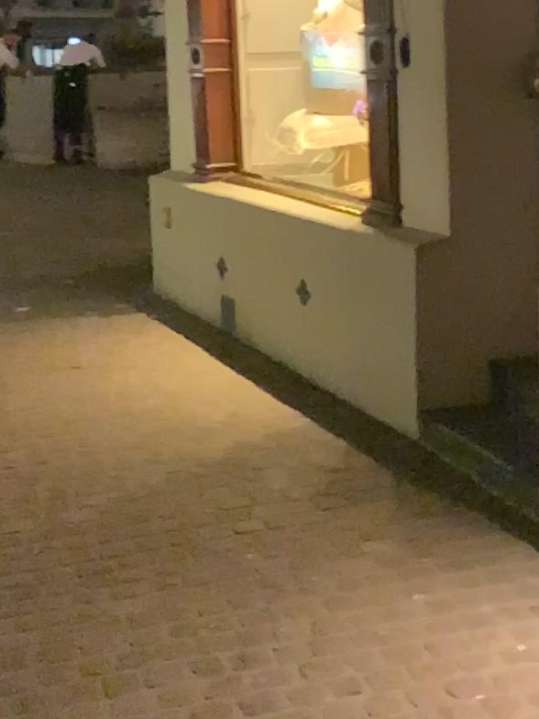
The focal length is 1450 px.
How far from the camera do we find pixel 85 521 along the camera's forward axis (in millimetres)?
4530

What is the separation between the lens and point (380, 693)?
3.30m

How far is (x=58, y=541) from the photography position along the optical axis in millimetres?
4366

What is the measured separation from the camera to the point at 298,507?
179 inches
